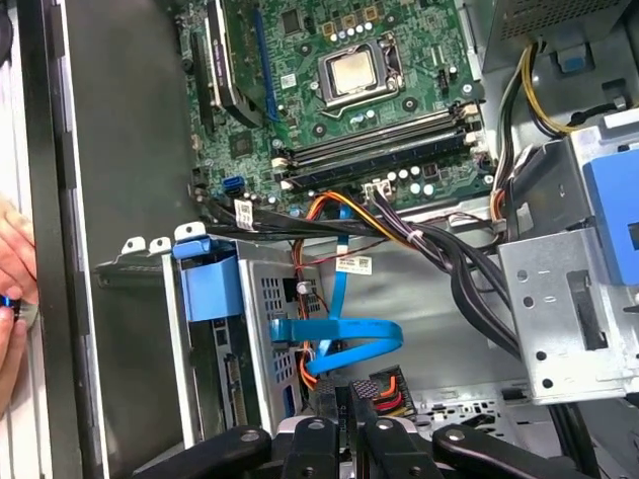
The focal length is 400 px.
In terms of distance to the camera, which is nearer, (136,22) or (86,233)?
(86,233)

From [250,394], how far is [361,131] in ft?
0.71

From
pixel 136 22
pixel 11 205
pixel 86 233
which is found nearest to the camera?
pixel 86 233

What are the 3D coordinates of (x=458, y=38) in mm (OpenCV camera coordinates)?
(108, -156, 312)

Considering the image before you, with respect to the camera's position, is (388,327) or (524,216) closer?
(388,327)

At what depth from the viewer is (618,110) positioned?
0.28 meters

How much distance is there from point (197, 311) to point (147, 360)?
0.10m

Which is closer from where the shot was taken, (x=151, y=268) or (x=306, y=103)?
(x=151, y=268)

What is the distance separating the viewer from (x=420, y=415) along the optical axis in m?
0.28

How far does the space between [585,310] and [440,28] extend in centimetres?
25.9

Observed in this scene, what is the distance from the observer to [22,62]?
8.65 inches

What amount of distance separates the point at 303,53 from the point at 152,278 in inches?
8.91

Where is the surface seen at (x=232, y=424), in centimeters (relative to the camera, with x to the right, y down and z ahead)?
(-4.1, 8.8, 18.9)

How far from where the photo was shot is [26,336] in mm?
417

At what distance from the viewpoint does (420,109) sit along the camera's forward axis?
31.5 centimetres

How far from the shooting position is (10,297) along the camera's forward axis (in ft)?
1.30

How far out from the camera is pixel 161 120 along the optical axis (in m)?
0.33

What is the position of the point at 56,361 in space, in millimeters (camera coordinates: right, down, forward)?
(-129, 60, 194)

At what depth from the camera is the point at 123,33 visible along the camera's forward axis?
29.0 centimetres

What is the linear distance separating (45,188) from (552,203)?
0.837 feet

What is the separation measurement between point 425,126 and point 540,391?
0.702ft

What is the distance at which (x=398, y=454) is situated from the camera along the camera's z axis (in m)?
0.09

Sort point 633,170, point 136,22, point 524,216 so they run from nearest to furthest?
point 633,170, point 524,216, point 136,22
